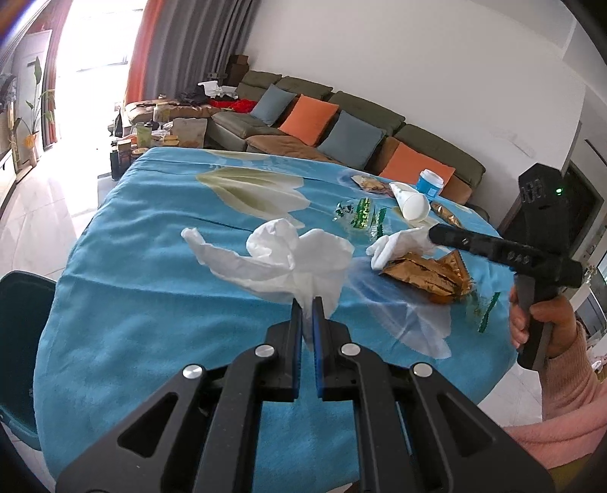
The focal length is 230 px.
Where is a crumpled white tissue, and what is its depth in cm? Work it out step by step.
Location: (288, 262)
Edges: (248, 291), (286, 220)
Span in pixels = √((286 − 248)² + (291 − 220)²) = 81 px
Real span ≈ 4.6 cm
Depth = focal length × real span / span in pixels = 230 × 4.6 / 81 = 13.1 cm
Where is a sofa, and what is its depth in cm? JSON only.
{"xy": [365, 107], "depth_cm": 162.8}
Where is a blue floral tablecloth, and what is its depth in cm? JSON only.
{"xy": [152, 288], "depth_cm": 14.6}
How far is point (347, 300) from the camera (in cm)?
20.1
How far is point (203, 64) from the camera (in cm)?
242.3
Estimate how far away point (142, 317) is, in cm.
12.6
